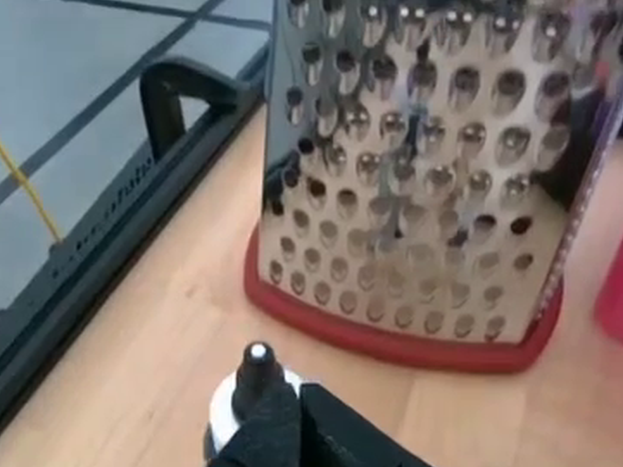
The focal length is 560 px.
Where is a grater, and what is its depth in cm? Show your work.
Pixel: (444, 162)
Edges: (264, 146), (592, 184)
Size in pixels = √((592 − 264)² + (184 − 146)²) = 330 px
Physical size ≈ 11.7 cm
Depth = focal length × physical size ÷ size in pixels = 560 × 11.7 ÷ 330 = 19.9 cm
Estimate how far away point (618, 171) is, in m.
0.330
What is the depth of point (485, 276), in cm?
21.9
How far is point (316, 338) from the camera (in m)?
0.269
